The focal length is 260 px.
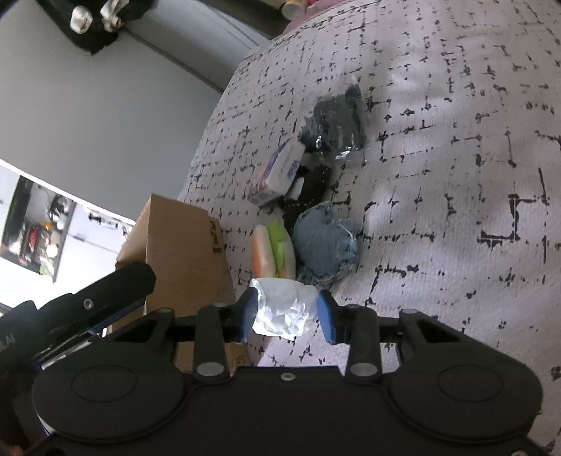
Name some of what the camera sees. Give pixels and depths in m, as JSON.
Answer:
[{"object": "crumpled white plastic bag", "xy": [281, 305], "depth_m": 0.133}]

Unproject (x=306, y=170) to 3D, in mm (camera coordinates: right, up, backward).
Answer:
(17, 55, -233)

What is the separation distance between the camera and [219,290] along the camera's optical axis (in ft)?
0.817

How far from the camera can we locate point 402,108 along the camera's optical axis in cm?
18.4

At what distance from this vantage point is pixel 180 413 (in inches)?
1.59

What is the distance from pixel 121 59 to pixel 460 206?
5.219 feet

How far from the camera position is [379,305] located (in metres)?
0.141

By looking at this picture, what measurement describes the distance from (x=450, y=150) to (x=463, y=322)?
10.5 cm

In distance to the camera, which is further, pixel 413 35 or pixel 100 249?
pixel 100 249

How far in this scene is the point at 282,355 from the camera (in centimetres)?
19.2

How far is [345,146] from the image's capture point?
206 millimetres

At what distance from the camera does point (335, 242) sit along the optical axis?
17.4cm

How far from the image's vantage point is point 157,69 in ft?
3.727

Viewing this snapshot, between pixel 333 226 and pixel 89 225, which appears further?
pixel 89 225

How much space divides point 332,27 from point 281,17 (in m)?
0.344

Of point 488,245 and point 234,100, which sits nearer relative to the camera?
point 488,245

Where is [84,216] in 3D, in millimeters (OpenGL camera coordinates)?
(-1854, 138, -1853)

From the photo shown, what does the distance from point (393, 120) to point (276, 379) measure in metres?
0.206
